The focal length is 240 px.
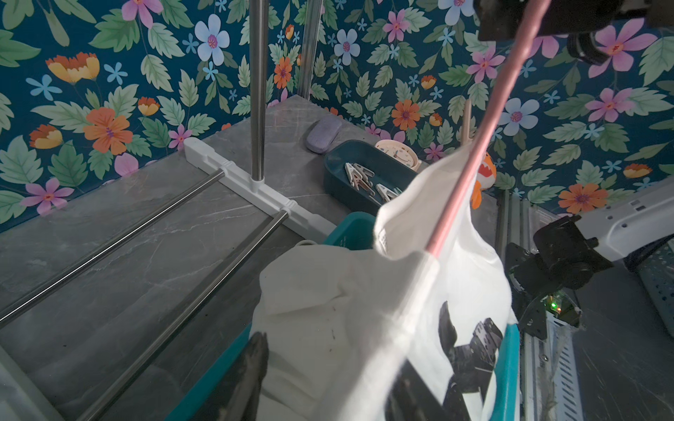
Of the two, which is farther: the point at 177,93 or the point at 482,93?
the point at 482,93

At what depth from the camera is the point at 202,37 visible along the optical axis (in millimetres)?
486

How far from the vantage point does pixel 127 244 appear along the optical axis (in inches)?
14.86

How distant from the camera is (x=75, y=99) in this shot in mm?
369

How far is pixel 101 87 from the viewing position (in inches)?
15.31

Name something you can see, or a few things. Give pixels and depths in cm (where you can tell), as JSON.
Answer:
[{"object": "purple case", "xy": [323, 134], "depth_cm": 62.9}, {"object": "beige clock", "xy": [397, 155]}]

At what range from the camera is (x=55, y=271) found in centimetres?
33.3

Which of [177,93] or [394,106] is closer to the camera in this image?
[177,93]

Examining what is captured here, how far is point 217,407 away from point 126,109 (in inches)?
21.73

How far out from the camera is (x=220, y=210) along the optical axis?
0.452 m

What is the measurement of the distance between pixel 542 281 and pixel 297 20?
838 mm

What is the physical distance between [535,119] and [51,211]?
101.9 centimetres

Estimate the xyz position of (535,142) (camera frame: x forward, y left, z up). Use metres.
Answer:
(0.607, -0.542, 0.168)

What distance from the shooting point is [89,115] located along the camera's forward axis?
1.287 feet

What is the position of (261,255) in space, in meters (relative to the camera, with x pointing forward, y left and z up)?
(0.408, 0.112, -0.070)

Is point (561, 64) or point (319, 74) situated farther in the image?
point (319, 74)

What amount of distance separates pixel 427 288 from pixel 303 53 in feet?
2.813

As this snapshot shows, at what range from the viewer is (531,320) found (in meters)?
0.423
